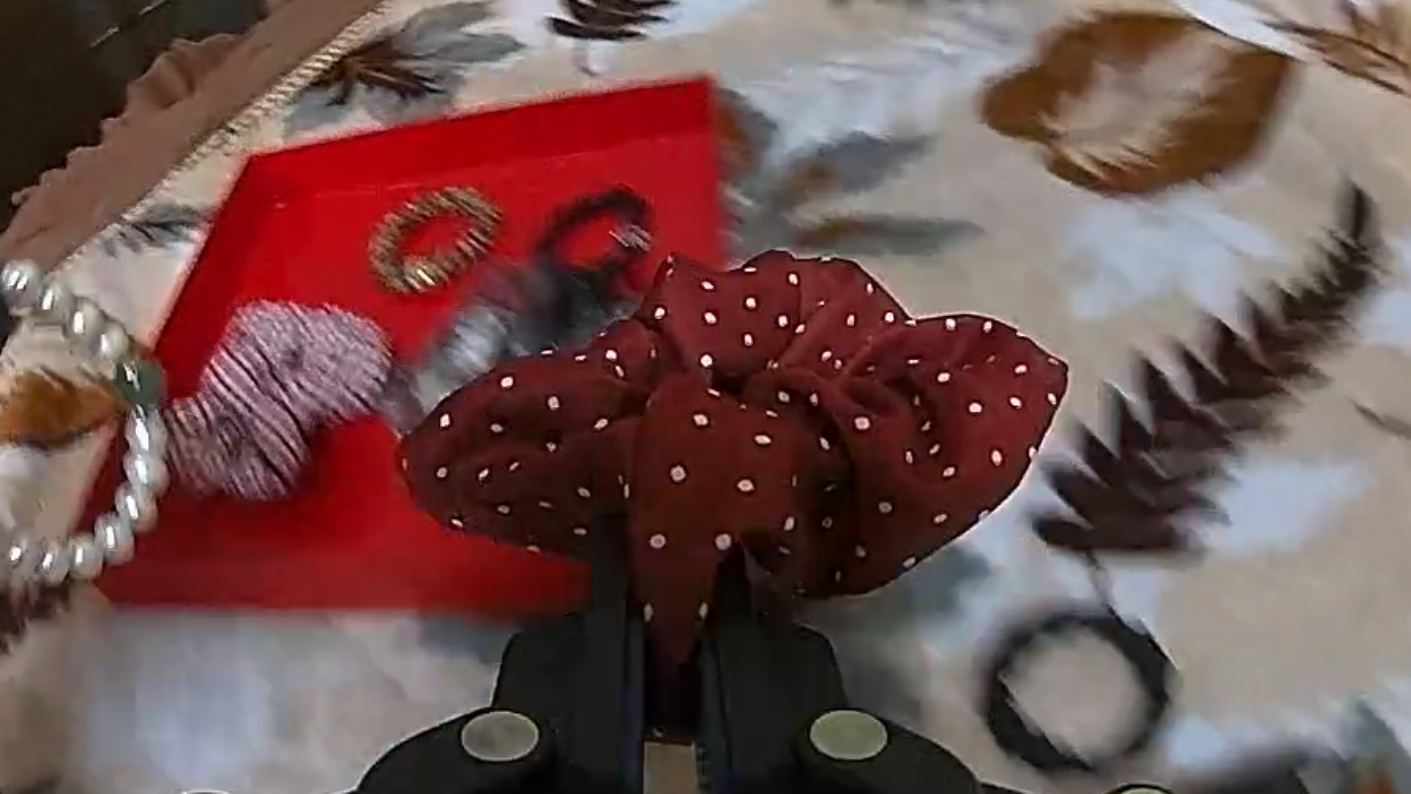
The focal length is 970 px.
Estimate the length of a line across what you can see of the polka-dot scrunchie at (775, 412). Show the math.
Physical size ≈ 4.8 cm
Opposite edges: (651, 288), (837, 593)
Apparent size = √((837 - 651)² + (593 - 288)²) = 357 px
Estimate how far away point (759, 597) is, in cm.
9.8
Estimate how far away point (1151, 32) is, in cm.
38.1
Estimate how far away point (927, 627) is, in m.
0.259
